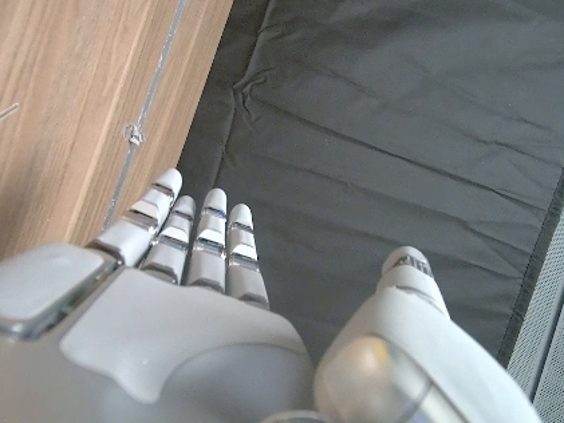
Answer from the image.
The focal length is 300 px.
Query: Compute the norm of the vector from the spot at <324, 170> to the spot at <93, 198>.
(a) 48.0 centimetres (b) 72.7 centimetres
Result: (a) 48.0 centimetres
Query: If I drew a straight line from the spot at <401, 181> to the spot at <182, 105>, how long would it be?
(a) 48.8 centimetres (b) 184.1 centimetres (c) 357.6 centimetres (d) 94.8 centimetres
Result: (a) 48.8 centimetres
Query: What distance separates the spot at <196, 11> from the camera?
(a) 132.2 centimetres (b) 22.9 centimetres (c) 73.7 centimetres (d) 41.1 centimetres
Result: (d) 41.1 centimetres
Query: Check whether the distance from the camera to the spot at <284, 71> is below 30 centimetres.
(a) Yes (b) No
Result: (b) No
